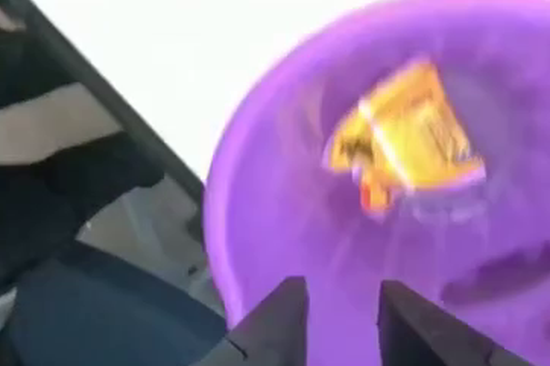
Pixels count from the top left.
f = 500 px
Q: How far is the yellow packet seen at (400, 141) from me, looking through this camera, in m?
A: 0.272
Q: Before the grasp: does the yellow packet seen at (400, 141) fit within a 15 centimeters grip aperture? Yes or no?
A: yes
